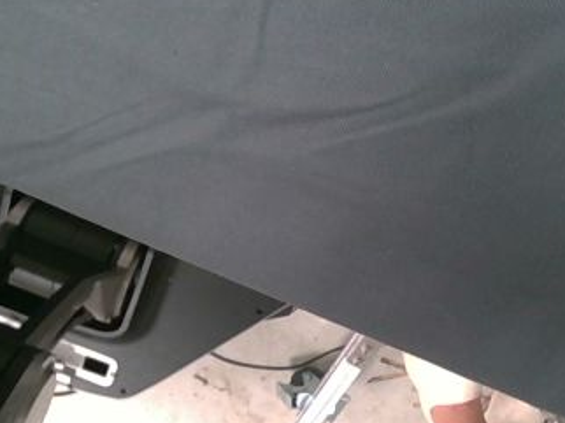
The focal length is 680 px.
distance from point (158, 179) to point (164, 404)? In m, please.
1.348 meters

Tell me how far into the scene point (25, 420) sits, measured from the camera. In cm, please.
52.4 centimeters

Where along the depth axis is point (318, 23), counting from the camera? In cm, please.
22.4 centimeters

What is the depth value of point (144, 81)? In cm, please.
23.6 centimeters

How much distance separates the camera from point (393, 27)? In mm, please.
222 millimeters

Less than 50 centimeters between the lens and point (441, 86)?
yes

